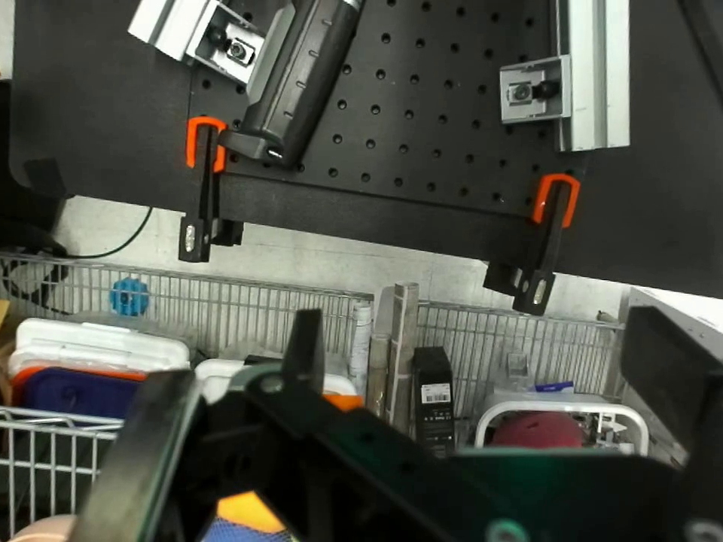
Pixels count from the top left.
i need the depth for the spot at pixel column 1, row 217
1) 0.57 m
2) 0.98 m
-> 2
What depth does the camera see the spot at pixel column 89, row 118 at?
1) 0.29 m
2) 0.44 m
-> 2
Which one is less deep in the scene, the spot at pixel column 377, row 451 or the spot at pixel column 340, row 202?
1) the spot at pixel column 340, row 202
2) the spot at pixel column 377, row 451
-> 2
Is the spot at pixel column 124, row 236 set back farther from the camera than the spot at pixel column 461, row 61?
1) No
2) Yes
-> 2
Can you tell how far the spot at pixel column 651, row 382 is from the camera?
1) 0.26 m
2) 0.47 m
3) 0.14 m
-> 3
